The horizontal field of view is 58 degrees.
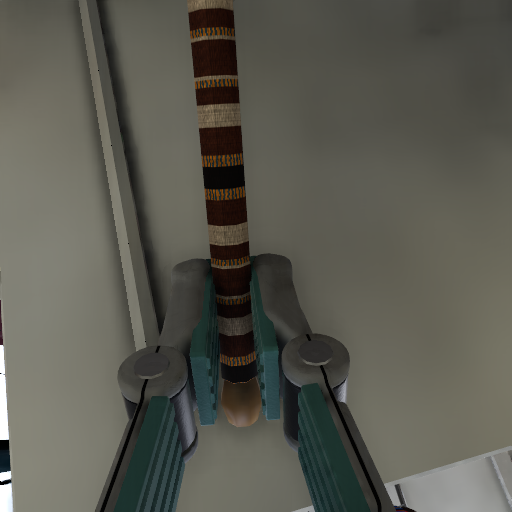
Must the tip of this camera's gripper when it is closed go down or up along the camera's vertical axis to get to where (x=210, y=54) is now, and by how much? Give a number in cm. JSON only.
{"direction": "up", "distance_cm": 6.7}

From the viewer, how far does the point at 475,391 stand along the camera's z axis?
6.76 inches

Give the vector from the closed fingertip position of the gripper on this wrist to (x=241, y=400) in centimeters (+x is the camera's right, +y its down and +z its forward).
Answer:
(0.2, 2.6, 0.5)

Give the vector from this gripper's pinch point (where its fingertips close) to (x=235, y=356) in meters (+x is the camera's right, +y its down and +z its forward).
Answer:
(0.000, 0.012, 0.001)

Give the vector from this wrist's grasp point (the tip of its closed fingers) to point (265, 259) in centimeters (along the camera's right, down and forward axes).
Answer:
(0.9, -1.7, 0.1)

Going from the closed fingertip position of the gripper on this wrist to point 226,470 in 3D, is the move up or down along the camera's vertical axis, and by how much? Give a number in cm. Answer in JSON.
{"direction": "down", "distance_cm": 5.7}

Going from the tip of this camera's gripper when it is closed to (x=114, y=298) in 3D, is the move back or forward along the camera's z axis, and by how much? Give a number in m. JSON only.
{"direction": "forward", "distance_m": 0.048}

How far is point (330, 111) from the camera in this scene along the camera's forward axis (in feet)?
0.715

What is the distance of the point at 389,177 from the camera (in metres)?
0.205

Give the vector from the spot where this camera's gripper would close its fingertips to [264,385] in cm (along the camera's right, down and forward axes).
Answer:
(0.8, 1.3, -2.5)

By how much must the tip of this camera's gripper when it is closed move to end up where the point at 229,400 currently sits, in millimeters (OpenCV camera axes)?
(-2, 27, 6)

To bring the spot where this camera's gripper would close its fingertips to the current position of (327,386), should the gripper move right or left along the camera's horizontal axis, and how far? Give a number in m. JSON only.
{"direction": "right", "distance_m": 0.021}

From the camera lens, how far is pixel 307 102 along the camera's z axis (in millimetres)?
220

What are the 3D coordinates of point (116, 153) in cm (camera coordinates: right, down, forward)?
(-6.0, -4.4, 19.8)

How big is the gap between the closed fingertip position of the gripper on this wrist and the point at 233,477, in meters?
0.064

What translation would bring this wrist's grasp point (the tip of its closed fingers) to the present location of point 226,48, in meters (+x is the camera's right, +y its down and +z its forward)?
(-0.001, -0.069, -0.022)

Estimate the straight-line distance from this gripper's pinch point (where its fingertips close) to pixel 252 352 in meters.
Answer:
0.013

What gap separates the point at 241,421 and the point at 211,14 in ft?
0.376
